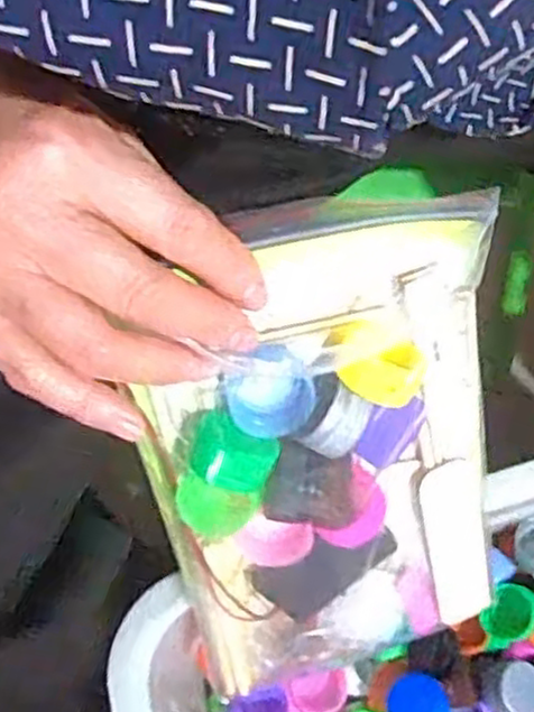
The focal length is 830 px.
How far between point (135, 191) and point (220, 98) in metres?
0.063

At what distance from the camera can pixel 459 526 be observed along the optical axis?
36.8cm

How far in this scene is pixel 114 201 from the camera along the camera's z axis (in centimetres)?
25.2

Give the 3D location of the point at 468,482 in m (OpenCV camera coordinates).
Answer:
(0.090, 0.056, 0.358)

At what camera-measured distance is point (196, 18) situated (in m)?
0.185

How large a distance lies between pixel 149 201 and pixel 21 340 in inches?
2.26

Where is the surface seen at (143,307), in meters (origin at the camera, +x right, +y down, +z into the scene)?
(-0.037, -0.014, 0.259)

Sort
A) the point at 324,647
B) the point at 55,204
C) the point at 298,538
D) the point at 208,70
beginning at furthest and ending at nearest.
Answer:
1. the point at 324,647
2. the point at 298,538
3. the point at 55,204
4. the point at 208,70

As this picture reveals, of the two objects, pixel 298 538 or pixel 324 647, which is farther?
pixel 324 647

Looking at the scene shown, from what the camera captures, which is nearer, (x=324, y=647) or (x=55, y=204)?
(x=55, y=204)

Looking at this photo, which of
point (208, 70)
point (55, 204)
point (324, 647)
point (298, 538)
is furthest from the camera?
point (324, 647)

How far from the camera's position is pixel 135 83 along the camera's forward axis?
0.200 metres

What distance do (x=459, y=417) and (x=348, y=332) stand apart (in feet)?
0.214

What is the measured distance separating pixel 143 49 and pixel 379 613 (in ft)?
0.911

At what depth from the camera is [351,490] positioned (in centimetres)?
31.4

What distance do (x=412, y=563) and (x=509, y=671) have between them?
13.7 cm

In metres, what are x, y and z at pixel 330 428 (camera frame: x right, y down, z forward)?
(0.024, 0.027, 0.302)

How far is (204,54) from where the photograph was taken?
0.189 metres

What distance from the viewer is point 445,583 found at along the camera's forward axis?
384 millimetres

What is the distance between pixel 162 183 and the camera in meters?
0.257

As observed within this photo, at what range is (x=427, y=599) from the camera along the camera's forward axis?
0.385 m

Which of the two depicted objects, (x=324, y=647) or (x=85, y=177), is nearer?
(x=85, y=177)

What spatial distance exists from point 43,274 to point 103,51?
0.082 metres
